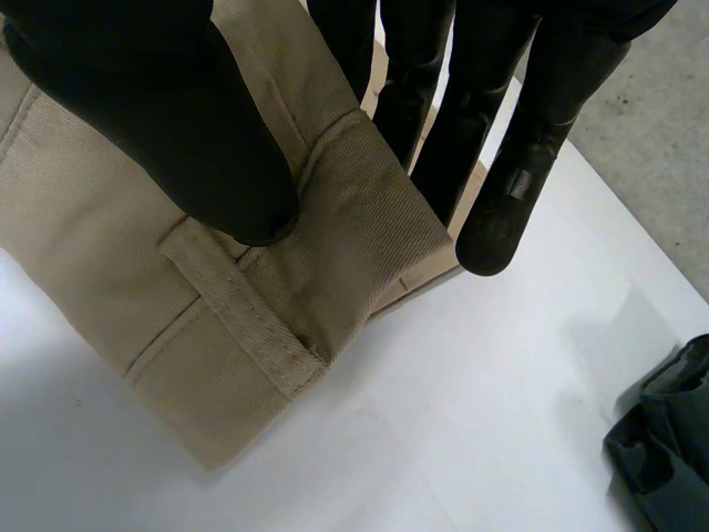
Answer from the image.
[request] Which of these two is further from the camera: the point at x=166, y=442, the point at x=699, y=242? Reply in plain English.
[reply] I think the point at x=699, y=242.
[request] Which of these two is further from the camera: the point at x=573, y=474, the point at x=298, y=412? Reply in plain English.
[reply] I think the point at x=573, y=474.
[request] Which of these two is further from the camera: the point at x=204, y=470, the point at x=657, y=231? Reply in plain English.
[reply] I think the point at x=657, y=231.
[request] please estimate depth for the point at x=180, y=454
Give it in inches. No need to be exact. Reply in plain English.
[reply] It's 6 inches away.
